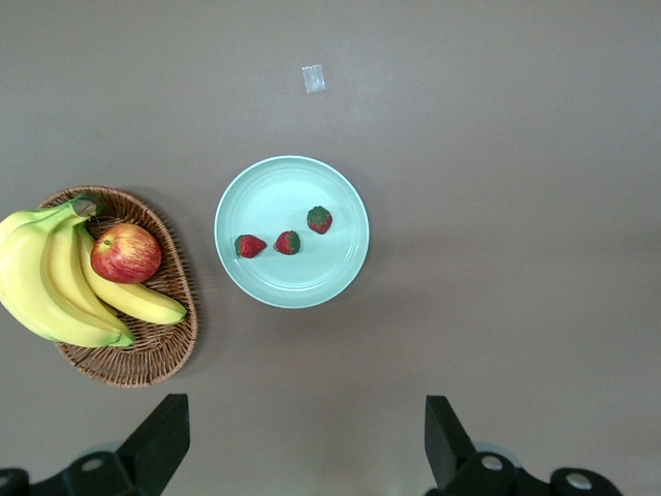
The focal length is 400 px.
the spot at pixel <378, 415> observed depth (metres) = 0.594
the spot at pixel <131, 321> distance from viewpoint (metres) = 0.552
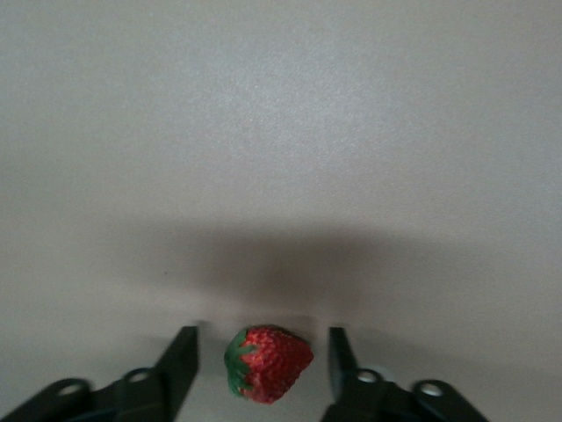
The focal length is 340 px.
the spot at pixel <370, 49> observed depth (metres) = 0.147
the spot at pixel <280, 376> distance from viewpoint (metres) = 0.145
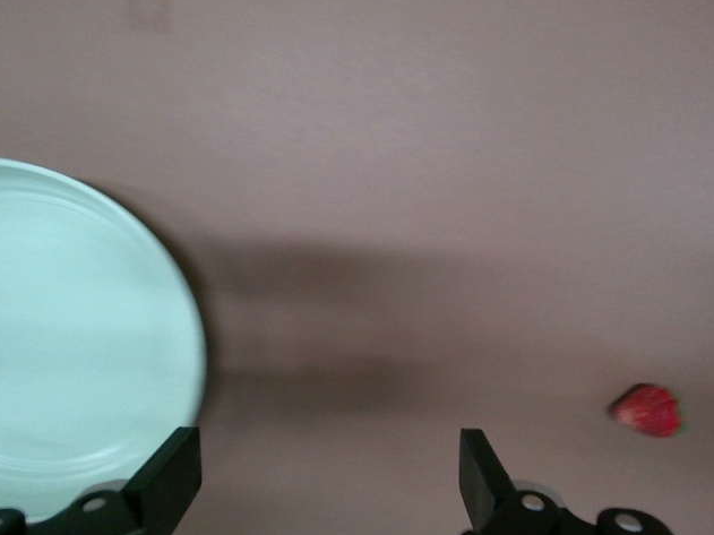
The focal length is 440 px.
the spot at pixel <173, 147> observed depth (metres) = 0.238
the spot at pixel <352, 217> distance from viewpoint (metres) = 0.251
